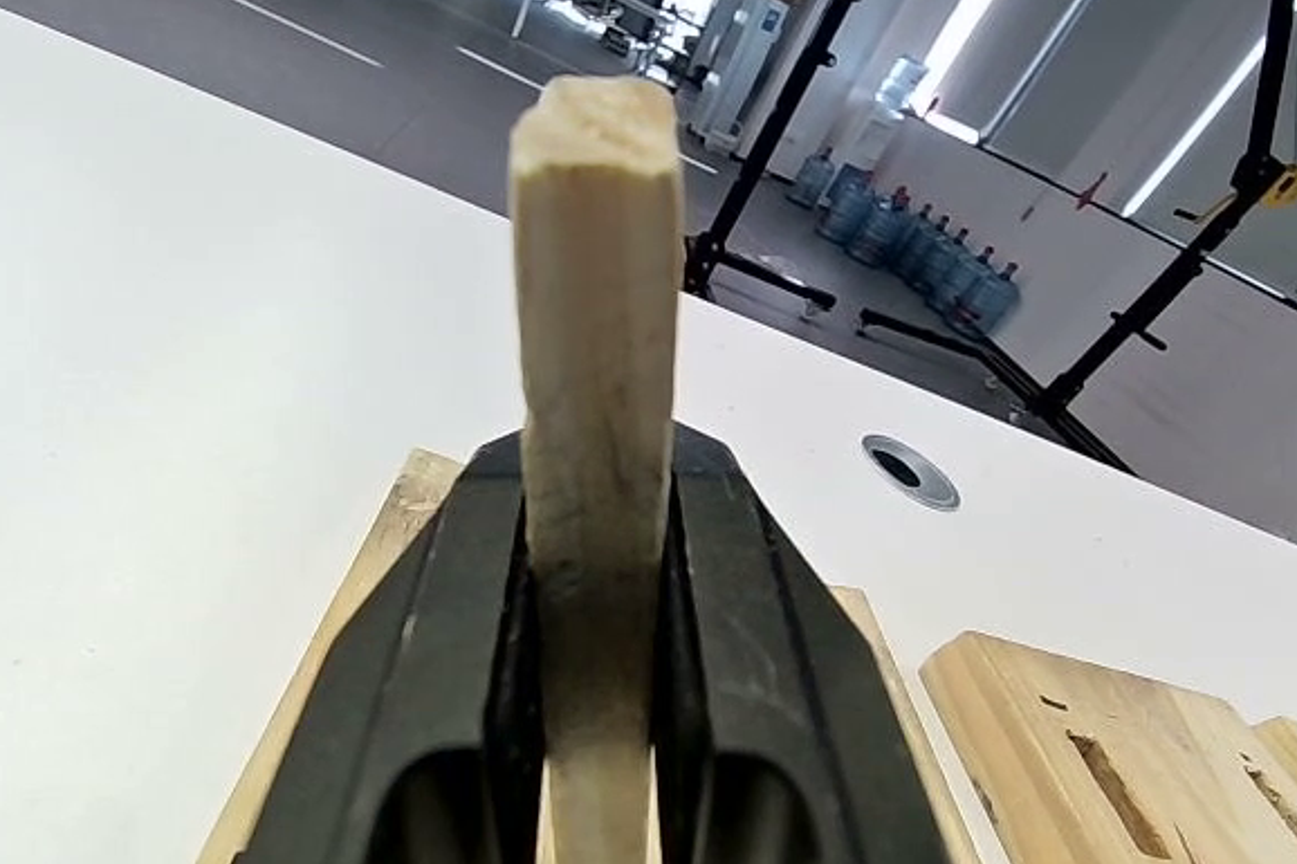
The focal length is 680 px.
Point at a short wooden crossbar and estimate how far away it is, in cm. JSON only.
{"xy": [593, 313], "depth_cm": 5.7}
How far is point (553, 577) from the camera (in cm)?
6.3
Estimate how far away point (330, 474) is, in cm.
20.6
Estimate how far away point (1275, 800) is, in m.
0.23
